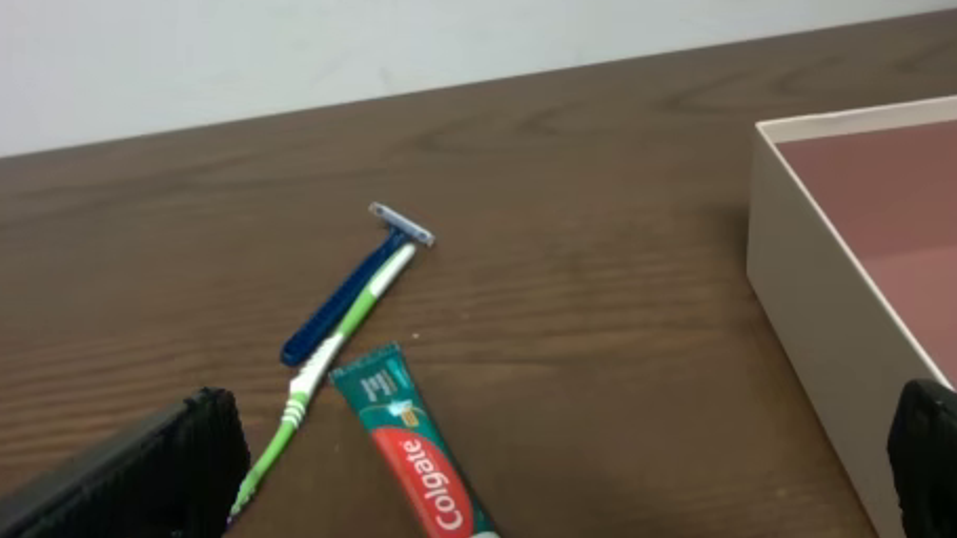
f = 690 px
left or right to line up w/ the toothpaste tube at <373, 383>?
Left.
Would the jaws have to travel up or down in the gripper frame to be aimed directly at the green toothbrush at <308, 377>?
Down.
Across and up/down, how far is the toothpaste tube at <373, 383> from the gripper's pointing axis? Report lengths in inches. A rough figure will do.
Left by 3 in / down by 6 in.
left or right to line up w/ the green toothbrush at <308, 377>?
Left.
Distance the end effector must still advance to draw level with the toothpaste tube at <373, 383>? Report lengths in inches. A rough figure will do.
Around 7 in.
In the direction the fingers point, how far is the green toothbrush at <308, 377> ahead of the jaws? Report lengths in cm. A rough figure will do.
Around 18 cm.
